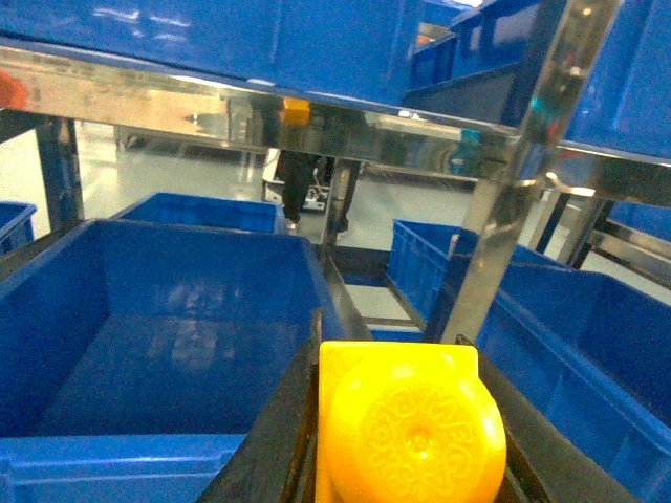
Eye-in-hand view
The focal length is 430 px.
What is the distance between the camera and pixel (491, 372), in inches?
3 inches
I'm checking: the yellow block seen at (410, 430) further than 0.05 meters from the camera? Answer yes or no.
yes
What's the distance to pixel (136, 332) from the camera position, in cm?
69 centimeters
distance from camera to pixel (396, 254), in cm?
118 centimeters
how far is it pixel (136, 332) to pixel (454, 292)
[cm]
53 centimeters
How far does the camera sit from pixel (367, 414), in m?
0.07 meters
